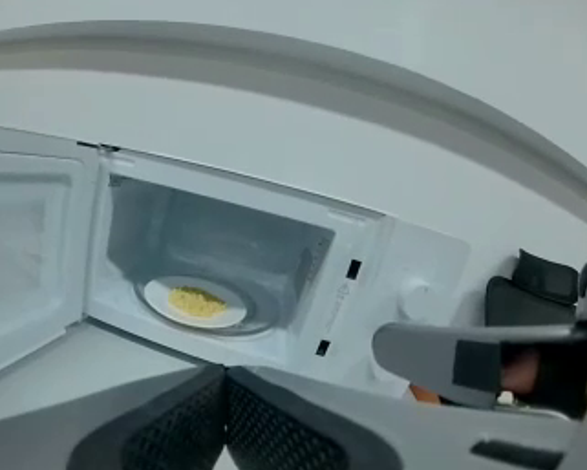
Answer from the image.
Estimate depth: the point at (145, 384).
80 mm.
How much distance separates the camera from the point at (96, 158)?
260 mm.
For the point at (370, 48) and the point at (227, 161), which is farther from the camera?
The point at (227, 161).
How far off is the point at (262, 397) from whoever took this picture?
82 mm.
